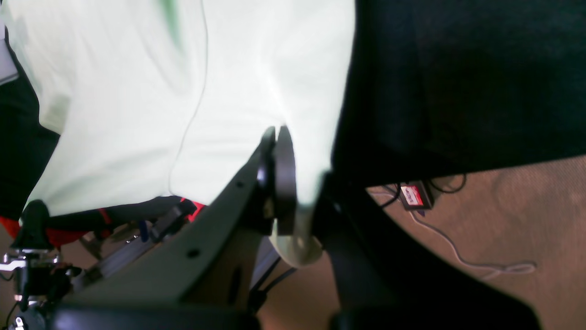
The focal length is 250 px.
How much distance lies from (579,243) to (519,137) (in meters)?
0.935

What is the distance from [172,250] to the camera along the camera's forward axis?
0.190 feet

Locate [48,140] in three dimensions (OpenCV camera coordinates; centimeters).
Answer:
(-58.3, -6.0, 59.0)

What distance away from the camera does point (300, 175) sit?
3.55 inches

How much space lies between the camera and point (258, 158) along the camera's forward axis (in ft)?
0.302

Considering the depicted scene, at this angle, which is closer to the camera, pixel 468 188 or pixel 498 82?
pixel 498 82

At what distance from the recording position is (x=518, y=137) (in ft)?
0.345

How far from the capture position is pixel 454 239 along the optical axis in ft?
2.869

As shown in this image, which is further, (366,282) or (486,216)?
(486,216)

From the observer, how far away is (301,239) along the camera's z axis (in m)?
0.098

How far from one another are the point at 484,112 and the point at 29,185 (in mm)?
854

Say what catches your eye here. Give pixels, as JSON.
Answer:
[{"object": "shirt", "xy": [137, 91]}, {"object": "small red box", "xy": [414, 195]}]

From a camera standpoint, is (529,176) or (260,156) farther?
(529,176)

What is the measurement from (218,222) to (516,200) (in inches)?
36.83

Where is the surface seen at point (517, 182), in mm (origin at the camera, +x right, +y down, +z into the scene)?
(629, 49, 698)

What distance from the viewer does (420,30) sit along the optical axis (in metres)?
0.106

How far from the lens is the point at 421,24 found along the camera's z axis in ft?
0.345

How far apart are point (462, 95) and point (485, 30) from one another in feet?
0.083
